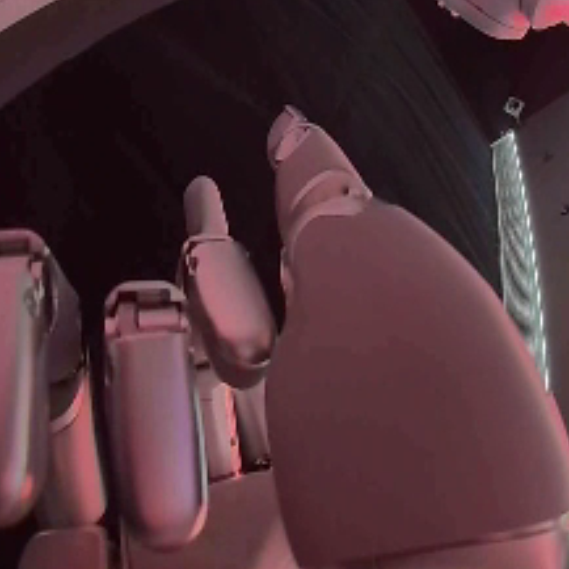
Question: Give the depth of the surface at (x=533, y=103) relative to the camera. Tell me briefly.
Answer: The depth of the surface at (x=533, y=103) is 2.04 metres.

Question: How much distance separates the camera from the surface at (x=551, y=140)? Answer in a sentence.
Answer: The range from the camera to the surface at (x=551, y=140) is 1.87 metres.

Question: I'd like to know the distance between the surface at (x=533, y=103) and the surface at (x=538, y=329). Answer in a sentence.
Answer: distance from the surface at (x=533, y=103) to the surface at (x=538, y=329) is roughly 1.47 metres

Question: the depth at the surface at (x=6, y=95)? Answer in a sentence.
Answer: The z-distance from the camera to the surface at (x=6, y=95) is 0.23 metres.

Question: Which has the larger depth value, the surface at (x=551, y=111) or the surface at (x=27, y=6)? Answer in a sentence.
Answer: Checking the surface at (x=551, y=111) against the surface at (x=27, y=6), the farther from the camera turns out to be the surface at (x=551, y=111).

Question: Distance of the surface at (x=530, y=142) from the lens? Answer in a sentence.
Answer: Looking through the camera, the surface at (x=530, y=142) is about 2.01 metres away.

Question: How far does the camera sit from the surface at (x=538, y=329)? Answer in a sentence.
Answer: From the viewpoint of this photo, the surface at (x=538, y=329) is 1.46 metres away.

